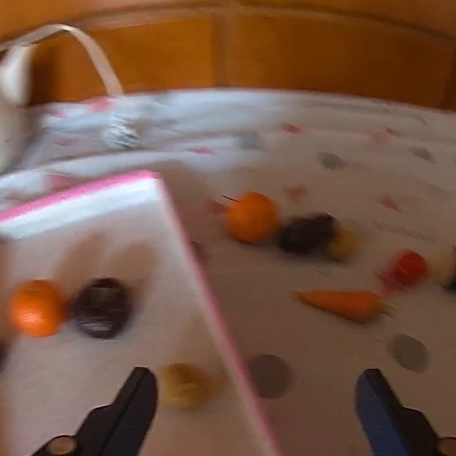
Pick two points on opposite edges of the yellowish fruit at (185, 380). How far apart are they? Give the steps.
Actual span ≈ 2.5 cm
Edges: (185, 363), (185, 409)
Span in pixels = 409 - 363 = 46 px
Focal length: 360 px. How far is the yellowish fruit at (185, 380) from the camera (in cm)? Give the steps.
Distance = focal length * actual span / span in pixels = 360 * 2.5 / 46 = 19.6 cm
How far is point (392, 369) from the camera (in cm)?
22.8
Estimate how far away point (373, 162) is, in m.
0.41
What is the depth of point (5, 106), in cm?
33.3
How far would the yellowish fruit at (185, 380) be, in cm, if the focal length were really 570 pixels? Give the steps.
Distance = focal length * actual span / span in pixels = 570 * 2.5 / 46 = 31.0 cm
